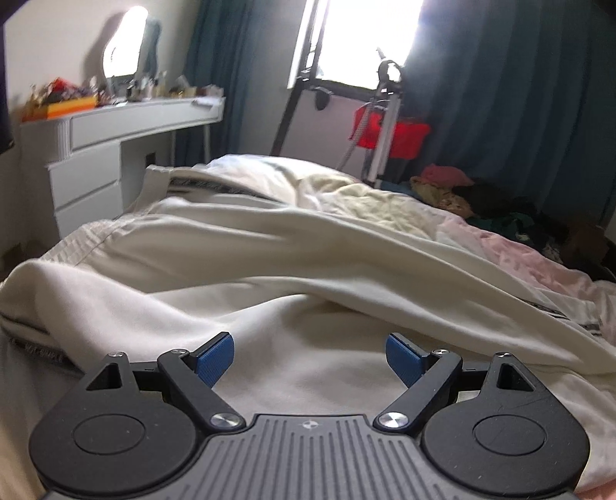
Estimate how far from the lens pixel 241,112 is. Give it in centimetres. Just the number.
168.7
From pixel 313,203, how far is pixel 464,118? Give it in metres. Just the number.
1.264
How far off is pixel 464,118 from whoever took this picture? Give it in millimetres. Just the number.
1220
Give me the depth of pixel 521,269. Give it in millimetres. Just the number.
546
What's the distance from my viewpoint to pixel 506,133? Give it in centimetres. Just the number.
114.6
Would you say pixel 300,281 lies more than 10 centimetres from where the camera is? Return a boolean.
true
